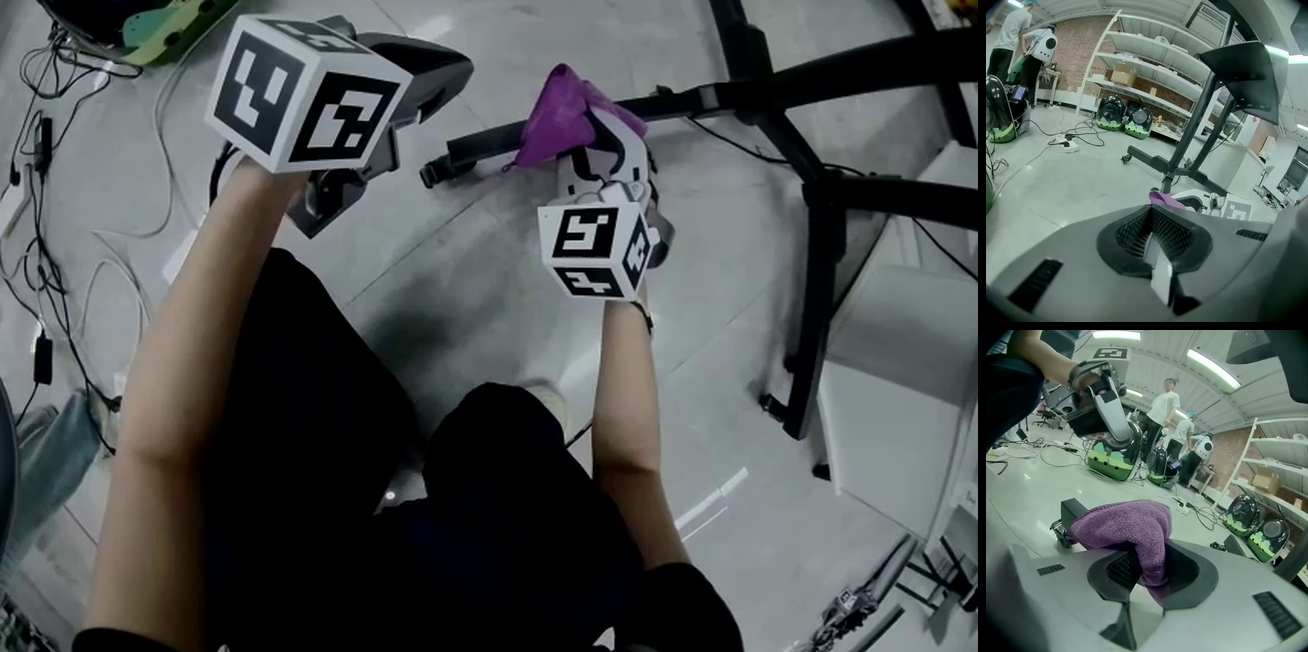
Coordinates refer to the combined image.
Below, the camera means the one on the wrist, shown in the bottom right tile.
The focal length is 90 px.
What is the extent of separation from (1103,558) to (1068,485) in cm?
41.9

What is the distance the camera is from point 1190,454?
2037 mm

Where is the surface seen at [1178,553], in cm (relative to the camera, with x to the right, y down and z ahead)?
(2.6, 5.4, 7.0)

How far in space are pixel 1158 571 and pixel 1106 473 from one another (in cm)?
58.9

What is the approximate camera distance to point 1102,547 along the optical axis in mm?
80

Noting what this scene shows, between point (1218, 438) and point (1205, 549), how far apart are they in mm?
4296

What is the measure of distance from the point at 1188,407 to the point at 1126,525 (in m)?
4.823

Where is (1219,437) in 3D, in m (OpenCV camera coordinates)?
(2.681, -2.051, 2.718)

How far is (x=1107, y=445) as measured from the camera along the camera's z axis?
0.507 metres

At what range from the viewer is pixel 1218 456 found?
2533 millimetres

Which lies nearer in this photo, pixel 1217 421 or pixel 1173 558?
pixel 1173 558

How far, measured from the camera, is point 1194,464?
204.6 cm

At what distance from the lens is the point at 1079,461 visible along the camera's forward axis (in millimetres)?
634

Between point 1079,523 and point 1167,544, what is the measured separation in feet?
0.288

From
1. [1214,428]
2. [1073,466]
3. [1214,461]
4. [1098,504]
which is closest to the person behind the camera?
[1098,504]

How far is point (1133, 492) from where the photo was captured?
23.05 inches

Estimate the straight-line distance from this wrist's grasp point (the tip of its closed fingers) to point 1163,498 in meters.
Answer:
0.635

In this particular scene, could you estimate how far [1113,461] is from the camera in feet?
1.746

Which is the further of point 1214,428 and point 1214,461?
point 1214,428

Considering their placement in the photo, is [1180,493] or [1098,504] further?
[1180,493]

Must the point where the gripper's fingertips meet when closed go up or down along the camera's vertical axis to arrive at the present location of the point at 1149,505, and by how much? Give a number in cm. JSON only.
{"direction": "up", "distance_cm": 3.9}

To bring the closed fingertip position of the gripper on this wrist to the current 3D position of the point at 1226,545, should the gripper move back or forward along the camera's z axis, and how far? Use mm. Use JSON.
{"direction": "forward", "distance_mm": 176}

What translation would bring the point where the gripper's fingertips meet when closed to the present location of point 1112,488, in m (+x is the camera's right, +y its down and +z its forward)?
(-0.193, -0.066, 0.401)

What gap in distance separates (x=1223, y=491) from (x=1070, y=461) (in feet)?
6.500

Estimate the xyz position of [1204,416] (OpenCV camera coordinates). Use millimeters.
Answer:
(2260, -3118, 2911)

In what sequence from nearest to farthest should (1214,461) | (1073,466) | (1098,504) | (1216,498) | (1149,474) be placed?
1. (1098,504)
2. (1073,466)
3. (1149,474)
4. (1216,498)
5. (1214,461)

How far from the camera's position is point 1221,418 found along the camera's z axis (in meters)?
2.405
